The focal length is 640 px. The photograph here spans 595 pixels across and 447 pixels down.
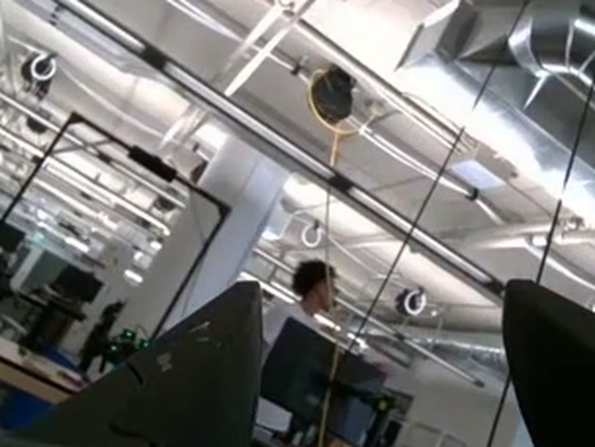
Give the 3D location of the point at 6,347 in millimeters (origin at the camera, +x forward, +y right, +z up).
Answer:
(2329, -1048, -448)

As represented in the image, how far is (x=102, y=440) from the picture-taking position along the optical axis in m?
0.059

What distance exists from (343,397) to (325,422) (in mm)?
154

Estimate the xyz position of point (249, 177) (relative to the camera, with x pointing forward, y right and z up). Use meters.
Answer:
(3.324, -0.248, 0.241)

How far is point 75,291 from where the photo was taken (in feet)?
11.239

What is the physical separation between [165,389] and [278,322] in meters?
2.742

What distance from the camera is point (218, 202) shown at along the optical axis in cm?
326.3

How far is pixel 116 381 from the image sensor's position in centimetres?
7.2

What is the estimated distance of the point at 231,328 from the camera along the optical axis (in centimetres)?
8.9

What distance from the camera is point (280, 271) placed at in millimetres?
4299

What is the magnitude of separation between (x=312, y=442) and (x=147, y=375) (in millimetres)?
2764

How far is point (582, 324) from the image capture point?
8.4cm

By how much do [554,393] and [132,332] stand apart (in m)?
3.266

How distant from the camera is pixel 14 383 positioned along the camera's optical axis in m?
2.189

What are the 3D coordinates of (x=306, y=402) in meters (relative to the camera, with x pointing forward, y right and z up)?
(2.715, 0.039, -0.759)

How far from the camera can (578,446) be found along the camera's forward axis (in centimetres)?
8.0

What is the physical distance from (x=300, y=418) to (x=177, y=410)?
9.011ft
